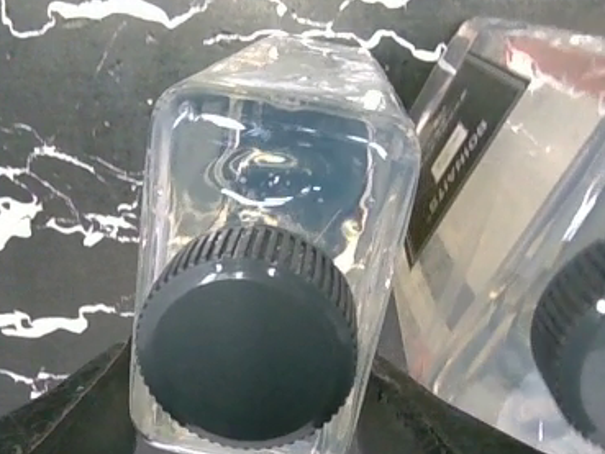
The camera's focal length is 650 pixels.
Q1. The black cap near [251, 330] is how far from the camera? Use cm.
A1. 9.5 cm

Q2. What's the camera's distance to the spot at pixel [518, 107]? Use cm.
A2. 14.1 cm

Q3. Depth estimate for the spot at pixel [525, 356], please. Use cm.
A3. 11.1 cm

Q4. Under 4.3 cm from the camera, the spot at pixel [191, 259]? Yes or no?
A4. No

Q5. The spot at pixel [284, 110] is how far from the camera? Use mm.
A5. 104 mm

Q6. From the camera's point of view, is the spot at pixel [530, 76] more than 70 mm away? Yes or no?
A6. Yes

